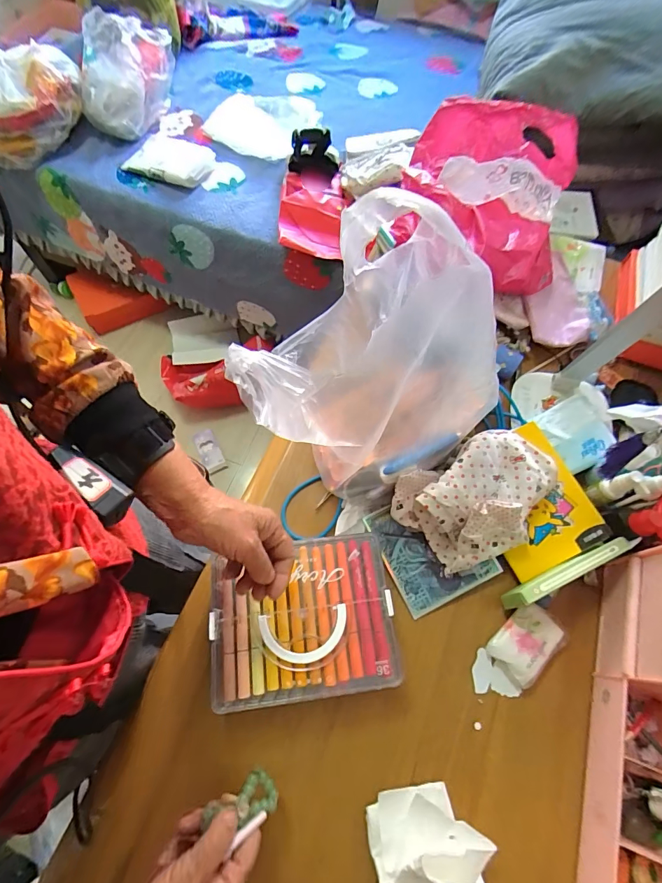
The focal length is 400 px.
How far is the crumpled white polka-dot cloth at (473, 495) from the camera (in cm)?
52.0
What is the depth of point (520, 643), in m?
0.476
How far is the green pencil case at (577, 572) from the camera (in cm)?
48.9
